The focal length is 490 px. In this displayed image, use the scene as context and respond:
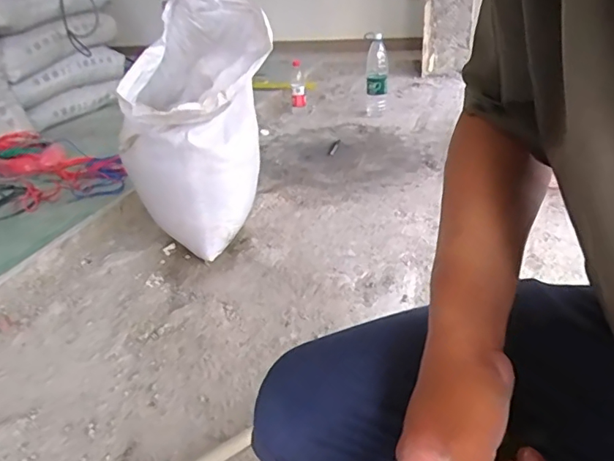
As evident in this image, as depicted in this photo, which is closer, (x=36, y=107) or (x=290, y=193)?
(x=290, y=193)

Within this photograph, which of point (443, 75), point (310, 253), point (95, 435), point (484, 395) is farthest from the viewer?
point (443, 75)

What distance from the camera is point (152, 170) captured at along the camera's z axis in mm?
1068

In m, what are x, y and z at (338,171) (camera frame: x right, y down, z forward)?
(0.098, -0.185, 1.531)

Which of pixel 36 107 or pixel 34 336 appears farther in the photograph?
pixel 36 107

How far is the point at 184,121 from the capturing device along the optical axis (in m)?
1.013

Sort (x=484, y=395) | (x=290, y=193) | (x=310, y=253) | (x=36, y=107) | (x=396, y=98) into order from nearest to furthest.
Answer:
(x=484, y=395) < (x=310, y=253) < (x=290, y=193) < (x=36, y=107) < (x=396, y=98)

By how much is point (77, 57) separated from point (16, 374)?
129.0 centimetres

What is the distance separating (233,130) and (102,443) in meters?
0.664

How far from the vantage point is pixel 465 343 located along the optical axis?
31.3 centimetres

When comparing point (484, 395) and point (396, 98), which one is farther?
point (396, 98)

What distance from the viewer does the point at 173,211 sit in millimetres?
1088

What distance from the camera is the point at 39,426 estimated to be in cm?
71.4

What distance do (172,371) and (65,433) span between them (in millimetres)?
172

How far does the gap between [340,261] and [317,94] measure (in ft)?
4.474

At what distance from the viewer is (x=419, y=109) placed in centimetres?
203.3

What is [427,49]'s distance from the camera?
8.042 ft

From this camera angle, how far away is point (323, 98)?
89.16 inches

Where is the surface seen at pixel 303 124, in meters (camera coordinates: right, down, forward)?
(-0.015, -0.444, 2.048)

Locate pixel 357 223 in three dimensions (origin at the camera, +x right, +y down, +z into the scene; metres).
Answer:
(0.126, -0.018, 1.227)

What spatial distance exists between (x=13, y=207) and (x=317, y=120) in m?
1.252

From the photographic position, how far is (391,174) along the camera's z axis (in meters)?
1.478

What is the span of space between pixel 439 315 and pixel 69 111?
198.6cm
